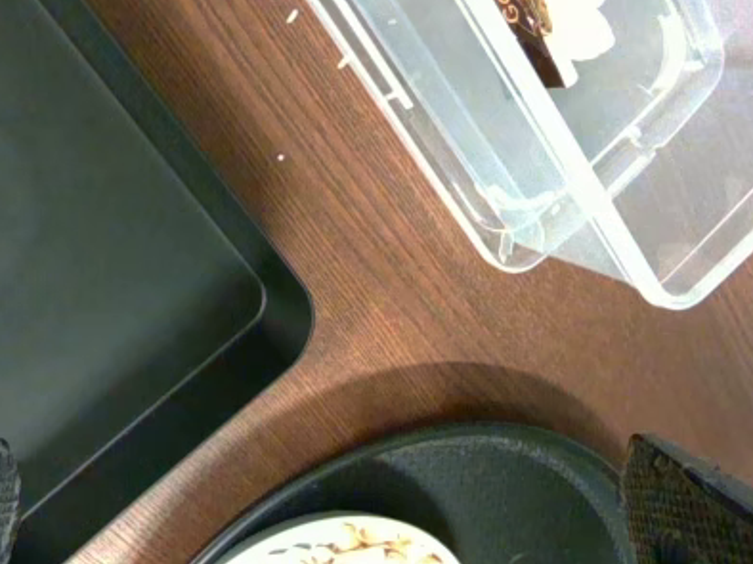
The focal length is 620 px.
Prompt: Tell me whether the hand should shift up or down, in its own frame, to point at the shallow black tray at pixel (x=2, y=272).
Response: Down

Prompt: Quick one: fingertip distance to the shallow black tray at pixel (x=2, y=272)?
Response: Around 20.1 cm

